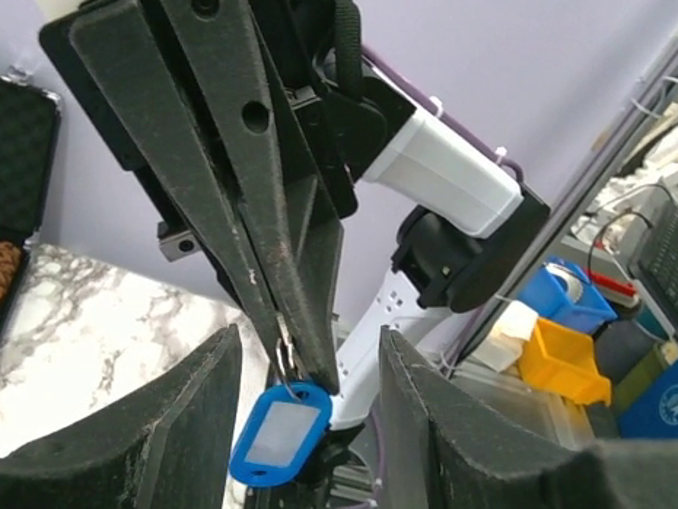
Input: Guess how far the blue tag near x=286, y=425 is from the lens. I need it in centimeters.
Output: roughly 16.2 centimetres
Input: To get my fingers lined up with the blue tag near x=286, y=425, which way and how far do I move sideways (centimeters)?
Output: left 0.7 centimetres
